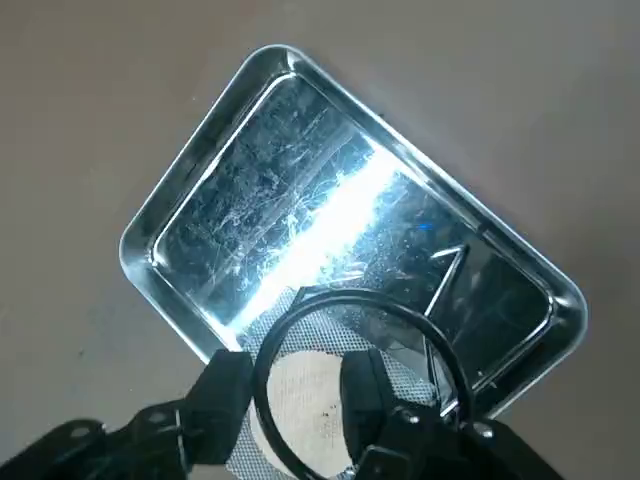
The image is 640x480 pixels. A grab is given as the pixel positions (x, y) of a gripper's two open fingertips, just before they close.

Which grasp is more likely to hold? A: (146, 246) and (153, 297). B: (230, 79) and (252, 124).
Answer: B

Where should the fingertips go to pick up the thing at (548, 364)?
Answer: [[356, 155], [412, 102]]

